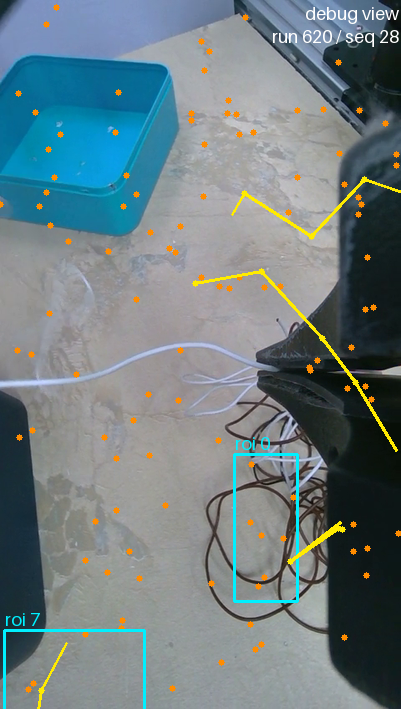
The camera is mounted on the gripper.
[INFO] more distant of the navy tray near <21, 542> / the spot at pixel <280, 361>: The navy tray near <21, 542>.
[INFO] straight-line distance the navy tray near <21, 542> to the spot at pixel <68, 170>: 37.0 centimetres.
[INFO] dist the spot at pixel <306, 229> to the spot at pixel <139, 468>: 26.4 centimetres.
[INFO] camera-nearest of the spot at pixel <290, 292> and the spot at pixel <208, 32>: The spot at pixel <290, 292>.
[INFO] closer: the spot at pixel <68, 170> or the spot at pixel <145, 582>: The spot at pixel <145, 582>.
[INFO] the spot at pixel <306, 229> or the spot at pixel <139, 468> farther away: The spot at pixel <306, 229>.
